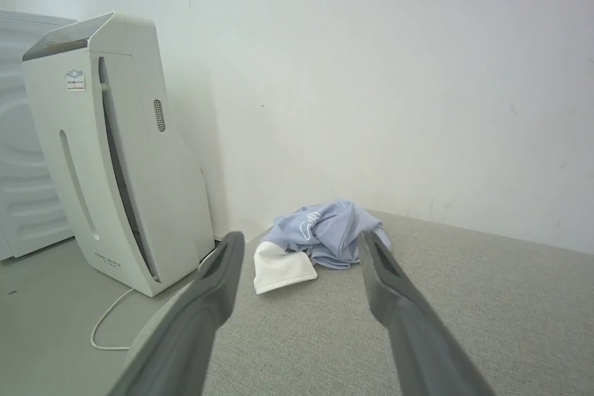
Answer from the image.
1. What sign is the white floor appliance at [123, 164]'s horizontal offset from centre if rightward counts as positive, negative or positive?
Negative.
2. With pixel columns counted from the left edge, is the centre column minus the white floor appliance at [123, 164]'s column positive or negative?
Positive.
